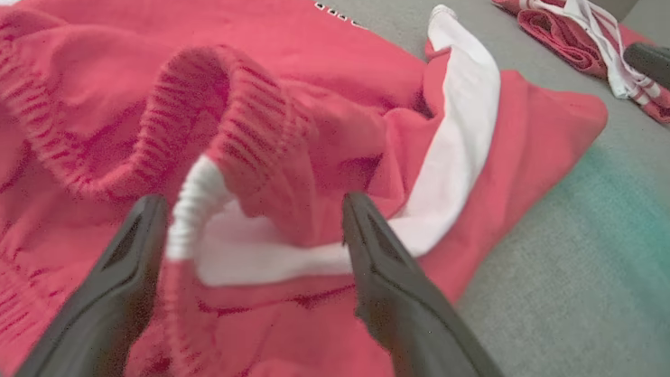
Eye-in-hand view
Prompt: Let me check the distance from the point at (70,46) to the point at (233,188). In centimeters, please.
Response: ~6.9 cm.

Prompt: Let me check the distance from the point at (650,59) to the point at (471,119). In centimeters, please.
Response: ~9.1 cm.

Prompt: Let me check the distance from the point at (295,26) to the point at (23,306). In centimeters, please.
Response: ~17.6 cm.

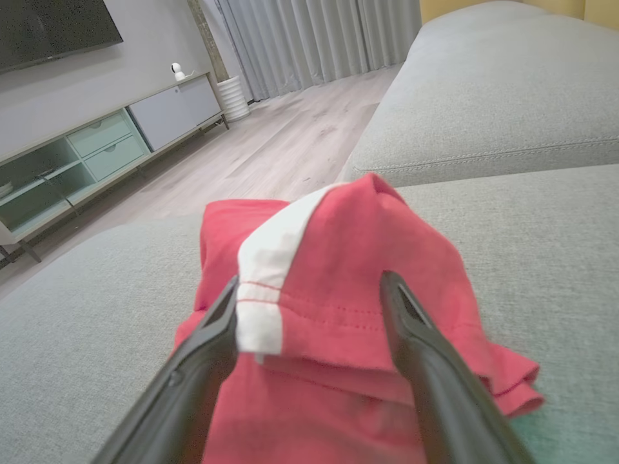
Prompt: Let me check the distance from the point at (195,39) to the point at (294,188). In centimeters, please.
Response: ~255.3 cm.

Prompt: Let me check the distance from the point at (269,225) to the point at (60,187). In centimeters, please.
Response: ~218.5 cm.

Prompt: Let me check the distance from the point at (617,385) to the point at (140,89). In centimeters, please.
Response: ~307.6 cm.

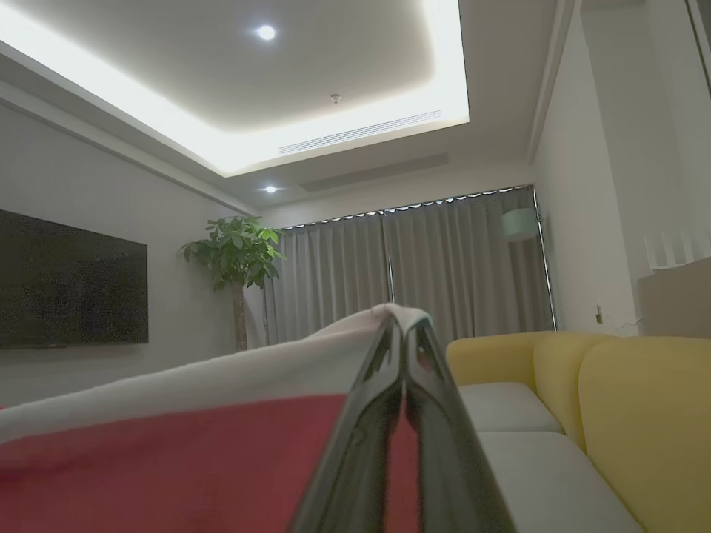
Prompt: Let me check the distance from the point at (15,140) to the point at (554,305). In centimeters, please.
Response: ~396.1 cm.

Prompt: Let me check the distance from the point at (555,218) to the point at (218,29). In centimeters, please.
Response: ~252.0 cm.

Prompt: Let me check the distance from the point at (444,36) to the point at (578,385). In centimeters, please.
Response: ~208.4 cm.

